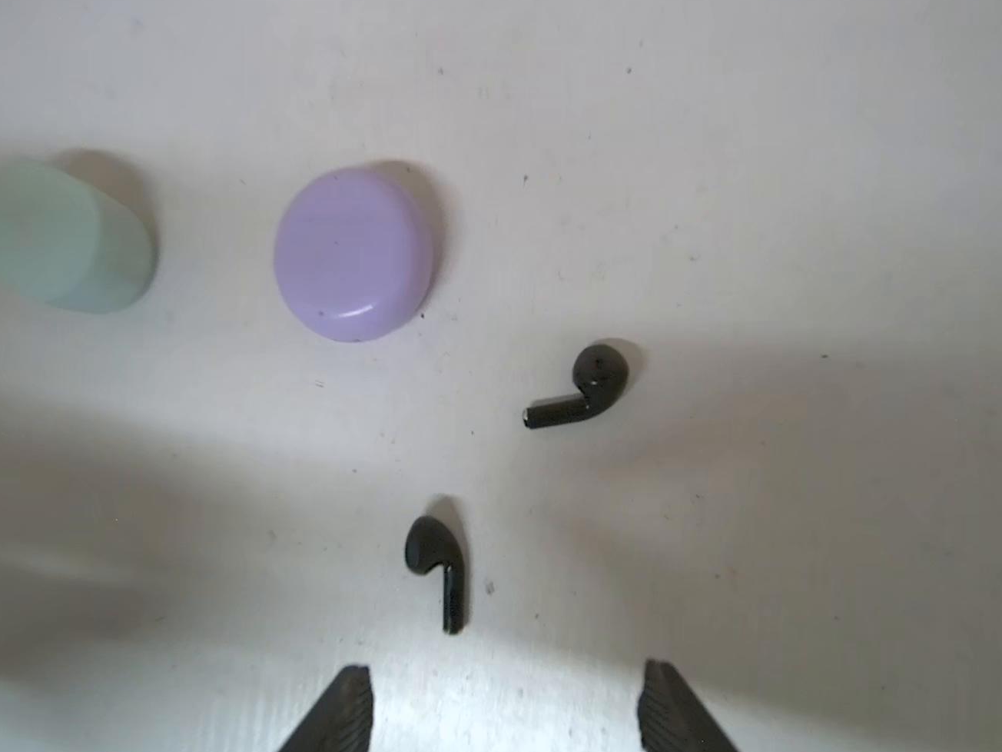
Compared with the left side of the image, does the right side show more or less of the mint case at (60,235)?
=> less
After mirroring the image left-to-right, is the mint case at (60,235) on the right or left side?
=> right
